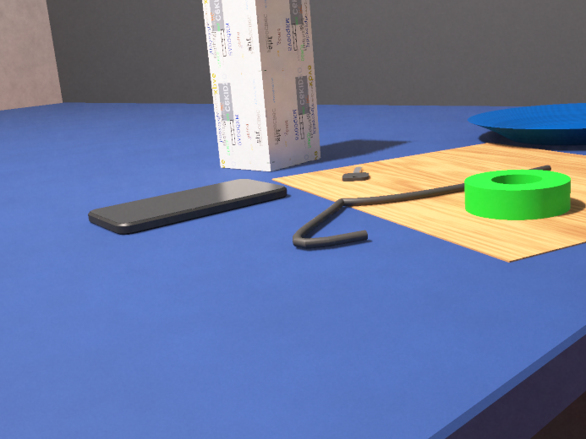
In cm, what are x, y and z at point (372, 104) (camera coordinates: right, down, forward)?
(14.3, -20.8, 123.9)

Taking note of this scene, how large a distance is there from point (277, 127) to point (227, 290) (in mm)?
340

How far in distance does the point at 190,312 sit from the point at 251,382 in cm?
8.0

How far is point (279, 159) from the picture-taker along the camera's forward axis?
0.668 metres

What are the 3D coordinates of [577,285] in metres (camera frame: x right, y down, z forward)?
(0.130, 0.030, 0.313)

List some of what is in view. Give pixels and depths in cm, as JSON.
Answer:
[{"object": "phone", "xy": [184, 205], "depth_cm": 50.8}, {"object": "plate", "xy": [561, 120], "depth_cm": 79.3}]

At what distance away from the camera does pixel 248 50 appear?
64.2cm

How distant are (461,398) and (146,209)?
1.082 feet

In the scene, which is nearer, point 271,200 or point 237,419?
point 237,419

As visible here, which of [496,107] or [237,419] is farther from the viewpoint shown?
[496,107]

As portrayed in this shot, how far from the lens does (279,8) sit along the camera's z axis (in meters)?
0.646

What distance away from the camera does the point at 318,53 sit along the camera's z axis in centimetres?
130.8

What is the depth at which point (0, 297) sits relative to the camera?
1.193 feet

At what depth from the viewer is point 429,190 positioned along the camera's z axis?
1.638 feet

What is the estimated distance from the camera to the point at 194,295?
0.343 meters

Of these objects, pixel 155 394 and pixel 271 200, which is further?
pixel 271 200

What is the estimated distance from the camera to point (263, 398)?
23.6 centimetres

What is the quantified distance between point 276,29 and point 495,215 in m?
0.313
